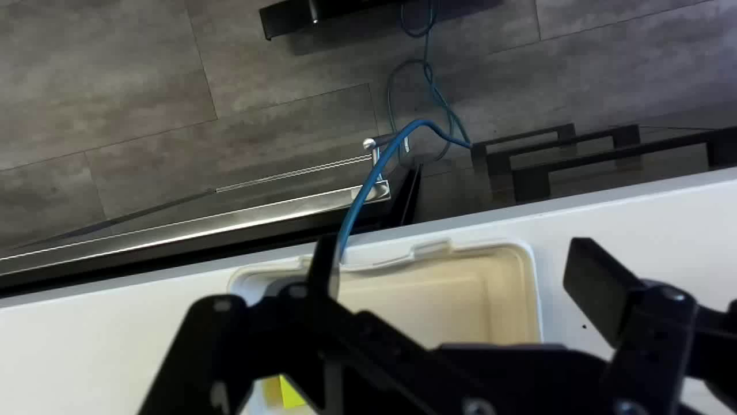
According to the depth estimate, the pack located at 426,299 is 0.34 m from the camera.
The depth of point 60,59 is 1.32 m.
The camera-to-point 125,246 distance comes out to 0.44 m.
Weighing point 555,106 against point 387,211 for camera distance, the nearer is point 387,211.
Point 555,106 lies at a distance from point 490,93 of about 0.18 m.
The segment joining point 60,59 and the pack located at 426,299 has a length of 1.52 m.
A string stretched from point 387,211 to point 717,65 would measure 1.22 m.
